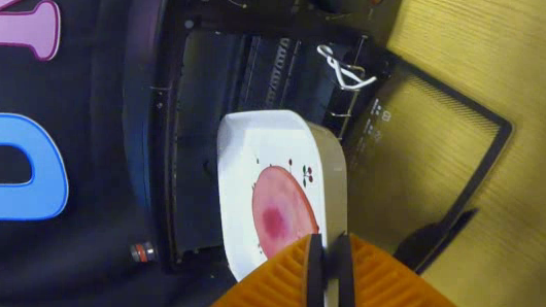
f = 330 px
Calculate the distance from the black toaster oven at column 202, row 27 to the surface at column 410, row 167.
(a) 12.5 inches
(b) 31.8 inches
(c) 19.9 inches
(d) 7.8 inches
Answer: (d) 7.8 inches
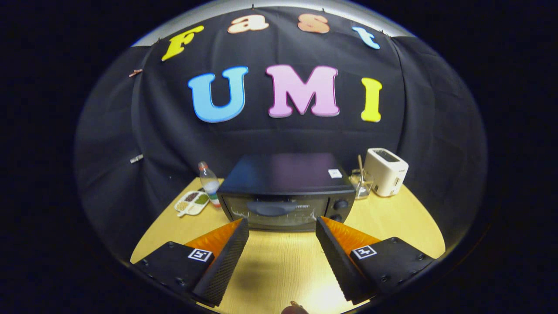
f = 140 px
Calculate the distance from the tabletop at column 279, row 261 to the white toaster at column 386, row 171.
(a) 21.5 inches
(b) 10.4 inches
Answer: (a) 21.5 inches
